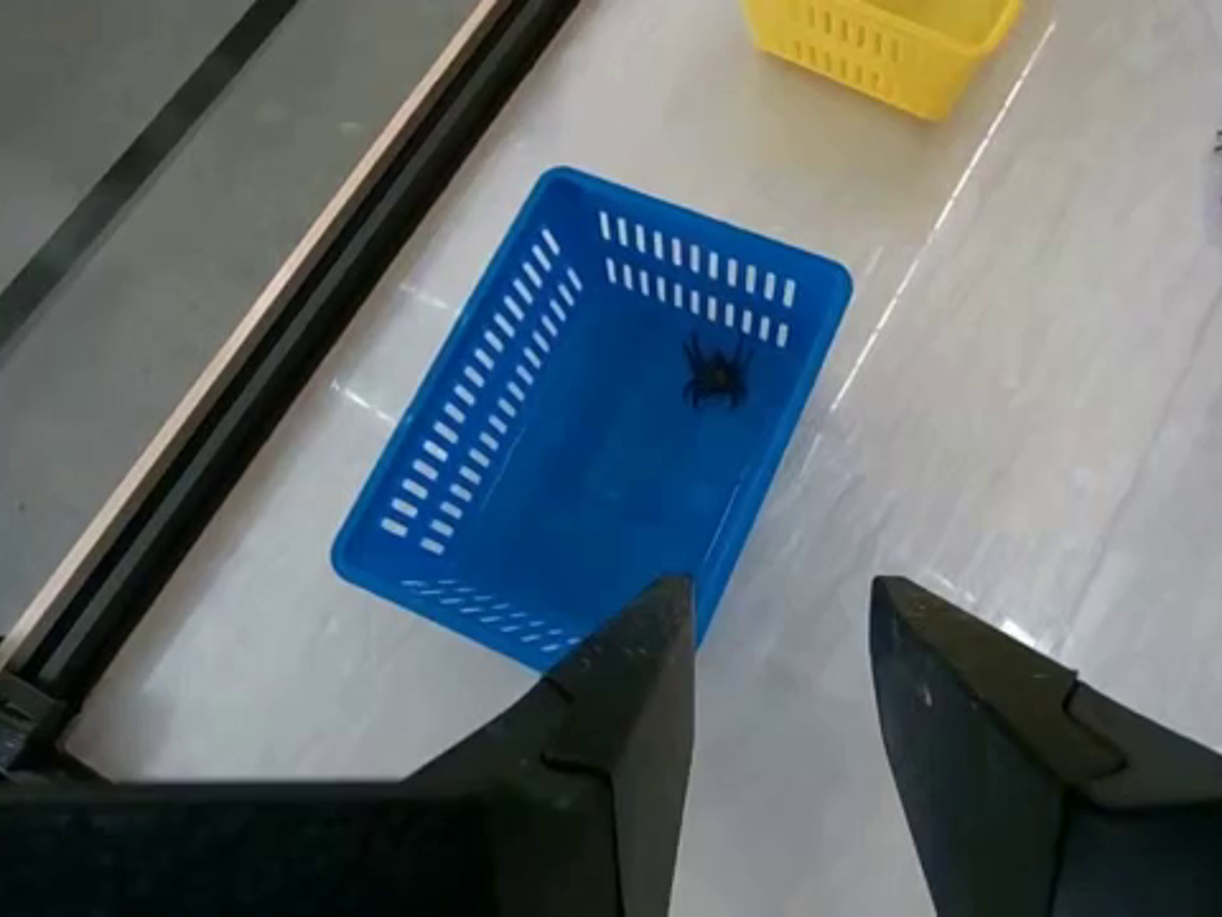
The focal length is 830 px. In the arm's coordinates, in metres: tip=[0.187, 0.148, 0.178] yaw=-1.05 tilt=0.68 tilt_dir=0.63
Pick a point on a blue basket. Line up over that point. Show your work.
Blue basket: pixel (477, 513)
Where the gripper would land: (787, 693)
Offset right in the image ≈ -0.111 m
Offset up in the image ≈ 0.062 m
Image right, in the arm's axes = (cos(yaw), sin(yaw)) = (cos(-1.05), sin(-1.05)) = (0.498, -0.867)
Image up, in the arm's axes = (-sin(yaw), cos(yaw)) = (0.867, 0.498)
Move = offset right × image right + offset up × image up = -0.111 × (0.498, -0.867) + 0.062 × (0.867, 0.498) = (-0.002, 0.127) m
Target = tip + move = (0.187, 0.148) + (-0.002, 0.127) = (0.185, 0.275) m
Length of the move = √((-0.002)² + 0.127²) = 0.127 m
Lined up to begin with (within 0.02 m)? 0.127 ≥ 0.02, so no
